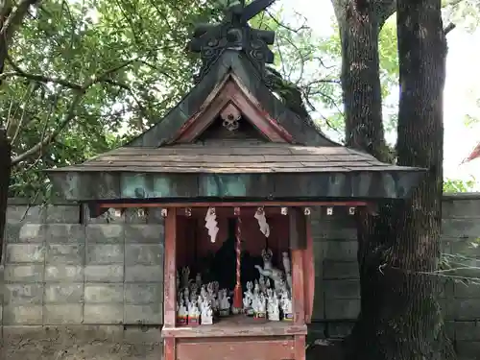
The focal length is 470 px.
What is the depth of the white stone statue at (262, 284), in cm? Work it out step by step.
Opposite edges: (263, 275), (262, 291)
Real span ~ 15.9 cm
Span in pixels = sqrt((263 - 262)**2 + (291 - 275)**2) = 16 px
Distance = focal length * real span / span in pixels = 470 * 15.9 / 16 = 467.1 cm
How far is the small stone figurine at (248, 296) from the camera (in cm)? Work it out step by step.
Opposite edges: (247, 281), (248, 315)
Real span ~ 30.7 cm
Span in pixels = sqrt((248 - 247)**2 + (315 - 281)**2) = 34 px
Distance = focal length * real span / span in pixels = 470 * 30.7 / 34 = 424.4 cm
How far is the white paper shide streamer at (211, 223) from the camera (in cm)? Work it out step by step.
Opposite edges: (208, 208), (215, 242)
Real span ~ 28.5 cm
Span in pixels = sqrt((215 - 208)**2 + (242 - 208)**2) = 35 px
Distance = focal length * real span / span in pixels = 470 * 28.5 / 35 = 382.7 cm
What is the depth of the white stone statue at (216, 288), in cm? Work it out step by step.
Opposite edges: (215, 281), (216, 297)
Real span ~ 16.0 cm
Span in pixels = sqrt((216 - 215)**2 + (297 - 281)**2) = 16 px
Distance = focal length * real span / span in pixels = 470 * 16.0 / 16 = 470.0 cm
